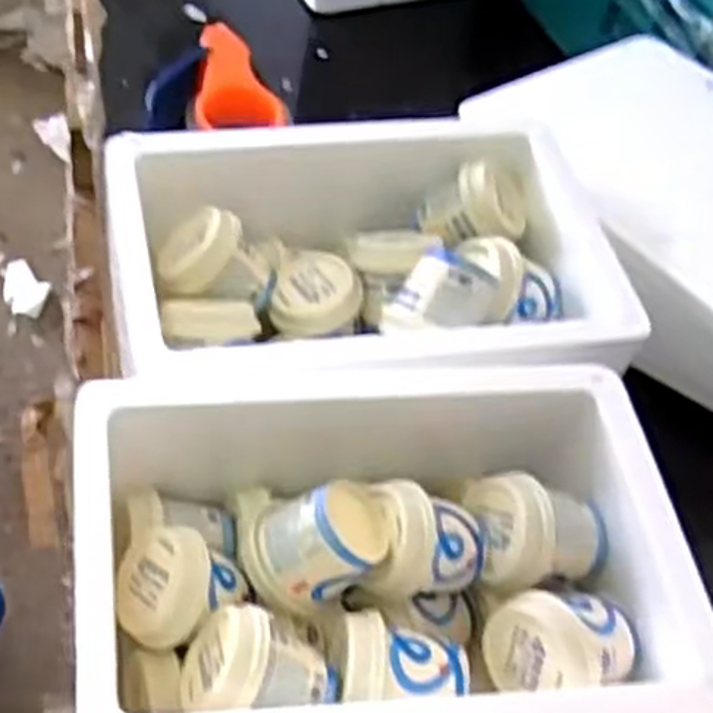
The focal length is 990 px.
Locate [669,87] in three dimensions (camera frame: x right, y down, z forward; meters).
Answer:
(0.261, -0.227, 0.905)

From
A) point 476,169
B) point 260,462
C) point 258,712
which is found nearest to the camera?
point 258,712

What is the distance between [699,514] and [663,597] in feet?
0.828

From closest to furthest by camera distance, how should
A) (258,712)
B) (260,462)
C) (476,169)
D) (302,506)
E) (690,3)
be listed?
(258,712) < (302,506) < (260,462) < (476,169) < (690,3)

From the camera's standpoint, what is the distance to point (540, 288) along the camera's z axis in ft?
2.442

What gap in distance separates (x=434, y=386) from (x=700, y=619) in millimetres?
214

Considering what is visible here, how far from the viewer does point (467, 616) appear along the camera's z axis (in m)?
0.634

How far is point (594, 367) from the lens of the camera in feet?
2.194

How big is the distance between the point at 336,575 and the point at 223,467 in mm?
140

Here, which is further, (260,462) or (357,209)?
(357,209)

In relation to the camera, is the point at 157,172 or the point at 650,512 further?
the point at 157,172

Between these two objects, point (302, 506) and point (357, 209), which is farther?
point (357, 209)

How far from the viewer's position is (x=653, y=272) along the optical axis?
0.745m

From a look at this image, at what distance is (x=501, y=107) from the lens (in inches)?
34.69

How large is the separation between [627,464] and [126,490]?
311mm

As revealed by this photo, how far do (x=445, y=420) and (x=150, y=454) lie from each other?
0.673 ft

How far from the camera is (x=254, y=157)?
0.763m

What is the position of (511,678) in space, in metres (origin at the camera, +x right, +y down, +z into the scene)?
(0.087, 0.187, 0.585)

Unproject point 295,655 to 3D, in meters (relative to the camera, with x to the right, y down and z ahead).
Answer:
(-0.034, 0.162, 0.534)

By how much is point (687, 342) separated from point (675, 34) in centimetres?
38.0

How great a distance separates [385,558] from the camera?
1.911 feet

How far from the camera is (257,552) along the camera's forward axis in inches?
23.01

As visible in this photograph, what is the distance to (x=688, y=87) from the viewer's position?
2.994ft
